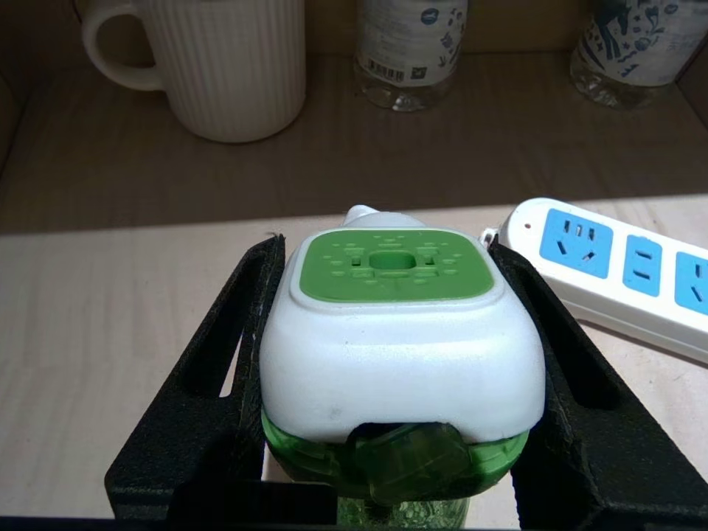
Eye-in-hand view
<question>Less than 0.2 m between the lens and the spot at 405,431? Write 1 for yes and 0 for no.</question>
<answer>1</answer>
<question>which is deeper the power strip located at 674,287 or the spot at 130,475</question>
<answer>The power strip located at 674,287 sits farther back.</answer>
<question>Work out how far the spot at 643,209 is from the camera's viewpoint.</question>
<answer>Roughly 0.297 m.</answer>
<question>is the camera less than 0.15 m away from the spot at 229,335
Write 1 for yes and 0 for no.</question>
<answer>1</answer>
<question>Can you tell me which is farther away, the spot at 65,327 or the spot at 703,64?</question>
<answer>The spot at 703,64 is deeper.</answer>
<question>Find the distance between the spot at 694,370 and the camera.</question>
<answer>Close to 0.242 m.</answer>
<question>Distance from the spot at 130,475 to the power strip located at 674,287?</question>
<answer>Estimated: 0.250 m.</answer>
